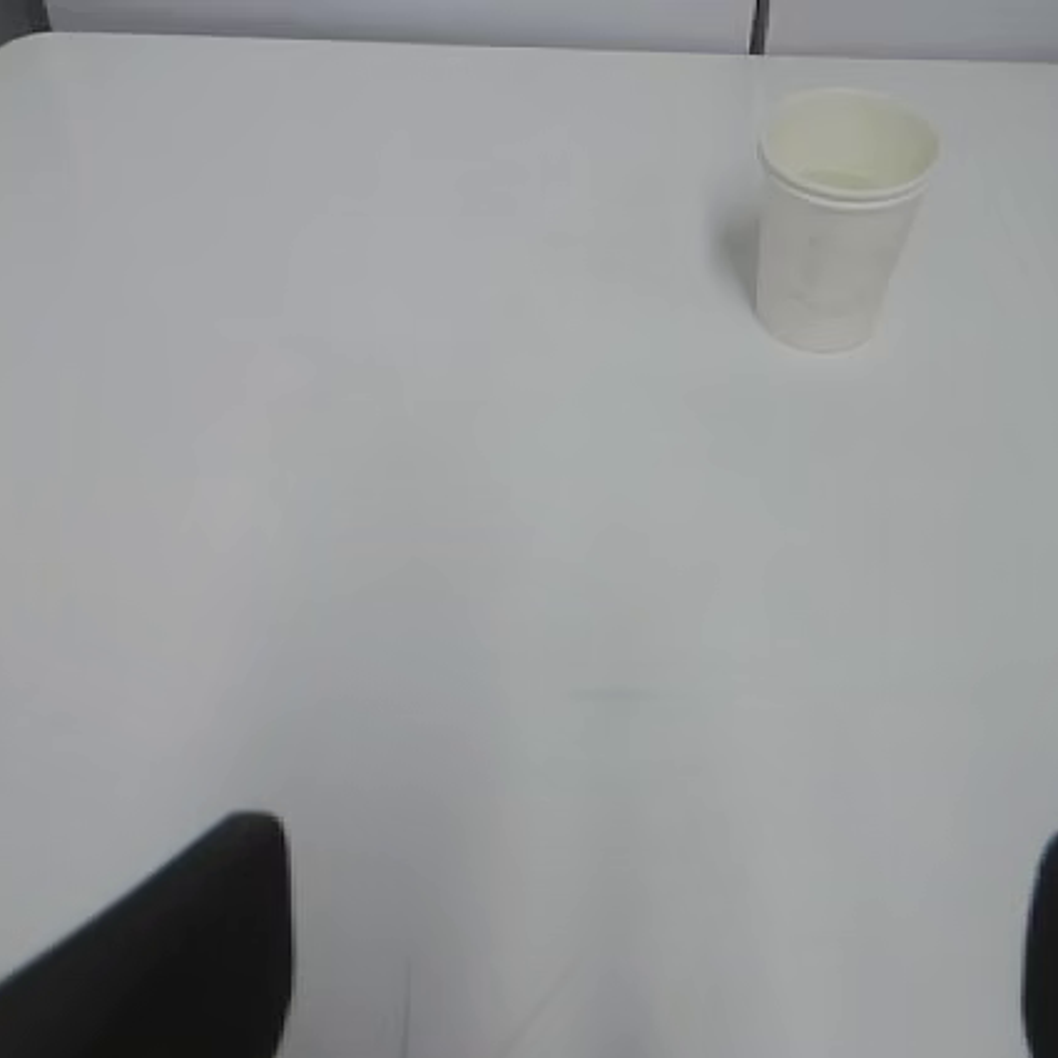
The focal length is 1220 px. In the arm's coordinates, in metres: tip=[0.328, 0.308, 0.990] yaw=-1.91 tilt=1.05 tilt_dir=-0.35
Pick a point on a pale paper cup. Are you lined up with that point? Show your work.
Pale paper cup: pixel (842, 220)
Where the gripper would land if it went straight down: below the picture
Gap right in the picture ≈ 0.069 m
Gap up in the picture ≈ 0.330 m
Picture right, in the arm's axes = (cos(yaw), sin(yaw)) = (cos(-1.91), sin(-1.91)) = (-0.333, -0.943)
Picture up, in the arm's axes = (-sin(yaw), cos(yaw)) = (0.943, -0.333)
Move = gap right × picture right + gap up × picture up = 0.069 × (-0.333, -0.943) + 0.330 × (0.943, -0.333) = (0.288, -0.175) m
Target = tip + move = (0.328, 0.308) + (0.288, -0.175) = (0.616, 0.133) m
Length of the move = √(0.288² + (-0.175)²) = 0.337 m
Lined up (within 0.02 m)? 0.337 ≥ 0.02, so no
